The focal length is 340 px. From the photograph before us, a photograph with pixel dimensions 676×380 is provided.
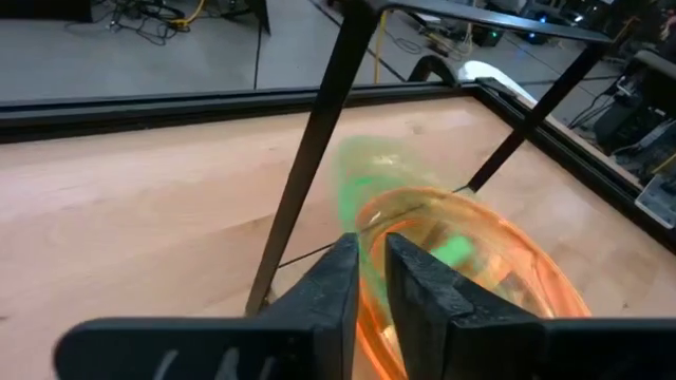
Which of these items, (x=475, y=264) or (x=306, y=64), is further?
(x=306, y=64)

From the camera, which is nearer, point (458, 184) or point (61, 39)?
point (458, 184)

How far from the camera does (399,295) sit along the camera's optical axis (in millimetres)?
86

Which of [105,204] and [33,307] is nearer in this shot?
[33,307]

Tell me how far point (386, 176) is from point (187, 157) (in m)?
0.179

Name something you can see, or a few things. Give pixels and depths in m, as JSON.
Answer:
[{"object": "green plate", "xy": [382, 176], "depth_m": 0.336}]

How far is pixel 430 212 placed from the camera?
22.6 centimetres

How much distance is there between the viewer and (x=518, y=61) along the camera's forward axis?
4036mm

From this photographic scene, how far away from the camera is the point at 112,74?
1.629 m

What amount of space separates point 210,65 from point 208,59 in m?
0.067

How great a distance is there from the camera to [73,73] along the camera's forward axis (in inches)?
60.71

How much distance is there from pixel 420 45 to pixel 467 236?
12.352ft

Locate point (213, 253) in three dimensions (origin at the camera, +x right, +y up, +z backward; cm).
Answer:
(-8.1, -3.8, -21.7)

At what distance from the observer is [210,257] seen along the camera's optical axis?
0.707 feet

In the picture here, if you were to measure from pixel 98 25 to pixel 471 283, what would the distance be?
2434 millimetres

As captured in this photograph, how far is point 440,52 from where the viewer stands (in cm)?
351.0

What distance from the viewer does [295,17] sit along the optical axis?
9.525 feet

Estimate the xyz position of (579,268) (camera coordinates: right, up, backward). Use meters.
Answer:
(0.243, -0.076, -0.345)
